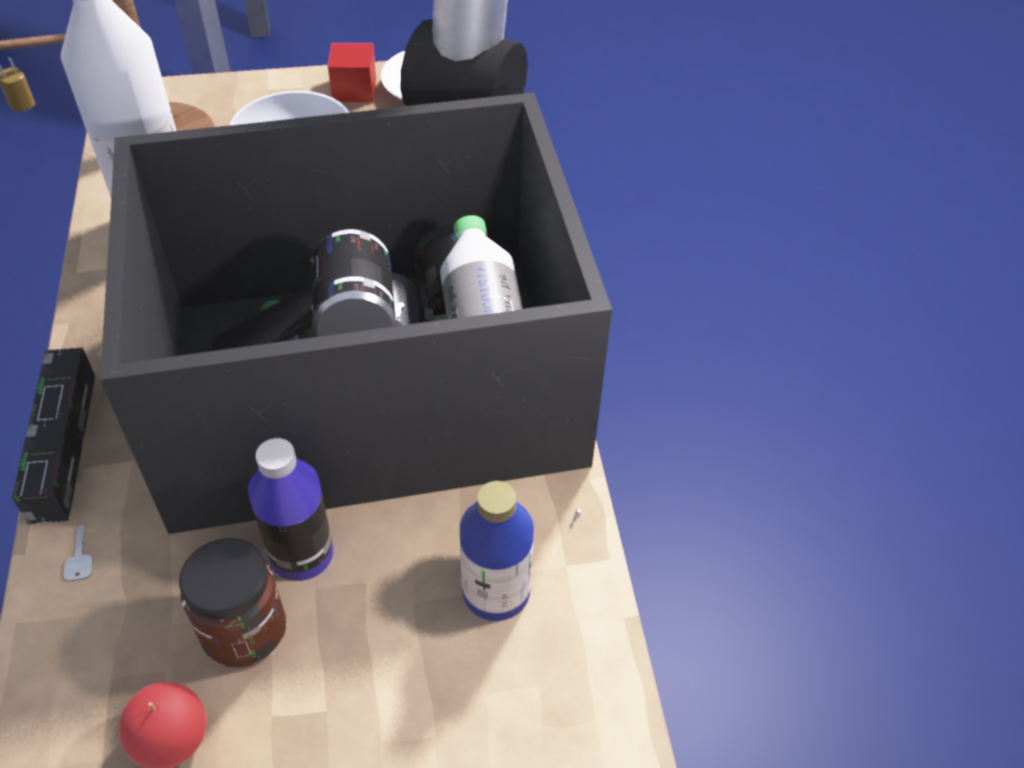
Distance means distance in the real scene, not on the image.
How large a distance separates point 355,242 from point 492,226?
220 mm

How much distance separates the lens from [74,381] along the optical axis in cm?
102.5

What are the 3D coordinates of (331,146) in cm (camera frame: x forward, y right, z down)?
(102.7, -17.5, -23.0)

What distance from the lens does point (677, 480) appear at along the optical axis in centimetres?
214.5

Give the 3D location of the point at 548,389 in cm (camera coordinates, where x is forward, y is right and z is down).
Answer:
(91.8, 3.2, 0.5)

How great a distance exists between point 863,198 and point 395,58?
1.672 metres

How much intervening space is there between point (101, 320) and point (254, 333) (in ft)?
0.666

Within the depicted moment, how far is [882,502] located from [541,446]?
1.354m

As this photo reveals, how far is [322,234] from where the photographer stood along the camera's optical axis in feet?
3.639

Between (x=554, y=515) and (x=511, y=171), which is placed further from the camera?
(x=511, y=171)

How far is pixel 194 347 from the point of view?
3.647ft

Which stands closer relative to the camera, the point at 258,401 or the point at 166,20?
the point at 258,401

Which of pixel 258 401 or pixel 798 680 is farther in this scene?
pixel 798 680

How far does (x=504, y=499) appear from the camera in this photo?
823 millimetres

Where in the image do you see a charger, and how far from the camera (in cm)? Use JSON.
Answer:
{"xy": [15, 89], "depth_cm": 115.3}

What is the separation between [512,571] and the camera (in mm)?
859

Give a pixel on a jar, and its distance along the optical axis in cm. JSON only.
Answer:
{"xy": [232, 602], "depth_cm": 81.8}

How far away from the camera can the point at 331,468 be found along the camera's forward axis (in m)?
0.943

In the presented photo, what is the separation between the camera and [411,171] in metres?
1.070
